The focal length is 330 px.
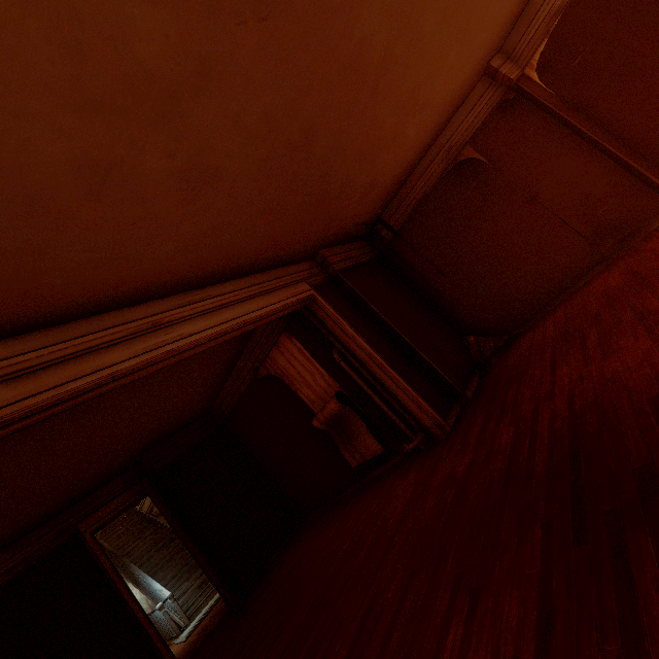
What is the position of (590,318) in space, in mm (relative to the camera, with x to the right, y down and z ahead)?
(3447, -143, 4352)

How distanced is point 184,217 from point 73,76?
4.72 ft

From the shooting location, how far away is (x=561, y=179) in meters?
5.74

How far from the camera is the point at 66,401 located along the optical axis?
113 inches

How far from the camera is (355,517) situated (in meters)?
5.39

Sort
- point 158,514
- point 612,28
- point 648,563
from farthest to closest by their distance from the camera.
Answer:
1. point 158,514
2. point 612,28
3. point 648,563

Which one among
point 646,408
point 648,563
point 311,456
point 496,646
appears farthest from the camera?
point 311,456

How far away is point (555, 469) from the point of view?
8.14 ft

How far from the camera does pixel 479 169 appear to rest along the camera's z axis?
6.28m

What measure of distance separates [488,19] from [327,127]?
3.09 metres

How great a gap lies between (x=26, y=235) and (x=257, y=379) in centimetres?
557

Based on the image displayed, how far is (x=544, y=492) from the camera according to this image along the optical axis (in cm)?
237

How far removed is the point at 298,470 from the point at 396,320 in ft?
14.4

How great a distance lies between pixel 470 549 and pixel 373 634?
3.39 feet

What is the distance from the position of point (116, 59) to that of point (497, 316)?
22.7 feet

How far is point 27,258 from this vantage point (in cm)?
249

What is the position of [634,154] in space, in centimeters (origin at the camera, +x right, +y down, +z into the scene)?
(480, -274, 518)

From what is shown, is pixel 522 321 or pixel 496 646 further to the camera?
pixel 522 321

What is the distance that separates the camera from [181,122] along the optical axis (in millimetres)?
2566

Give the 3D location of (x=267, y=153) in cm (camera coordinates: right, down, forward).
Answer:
(-66, -185, 347)

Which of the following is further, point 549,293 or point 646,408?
point 549,293

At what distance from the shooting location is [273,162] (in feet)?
11.9

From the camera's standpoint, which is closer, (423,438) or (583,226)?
(423,438)
